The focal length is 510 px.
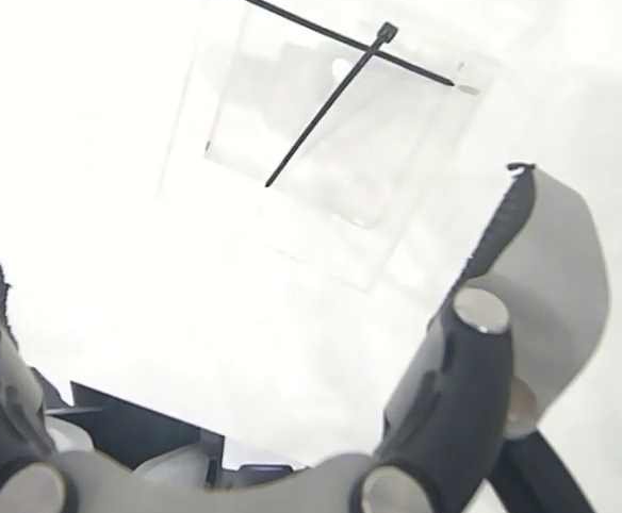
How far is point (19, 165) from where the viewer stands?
0.245 m

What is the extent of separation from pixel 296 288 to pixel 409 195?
0.076m

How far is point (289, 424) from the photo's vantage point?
0.308 metres

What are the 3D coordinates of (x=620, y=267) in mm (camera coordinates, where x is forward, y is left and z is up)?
(210, -116, -1)

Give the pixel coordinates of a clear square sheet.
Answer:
[349, 176]

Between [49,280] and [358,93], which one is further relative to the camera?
[49,280]

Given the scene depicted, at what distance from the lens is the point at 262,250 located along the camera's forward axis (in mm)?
242

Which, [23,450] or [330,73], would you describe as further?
[330,73]

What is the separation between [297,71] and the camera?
190 mm

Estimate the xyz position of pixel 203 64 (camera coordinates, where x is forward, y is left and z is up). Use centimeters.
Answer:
(19.5, 4.6, 8.5)

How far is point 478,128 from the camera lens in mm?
190

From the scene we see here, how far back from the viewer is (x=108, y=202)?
9.73 inches

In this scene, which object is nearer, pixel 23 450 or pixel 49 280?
pixel 23 450

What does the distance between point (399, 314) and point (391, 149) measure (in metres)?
0.083

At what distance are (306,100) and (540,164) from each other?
9.1 cm

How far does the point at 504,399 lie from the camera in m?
0.073

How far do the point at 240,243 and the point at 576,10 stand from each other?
163mm

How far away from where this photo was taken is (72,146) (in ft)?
0.759
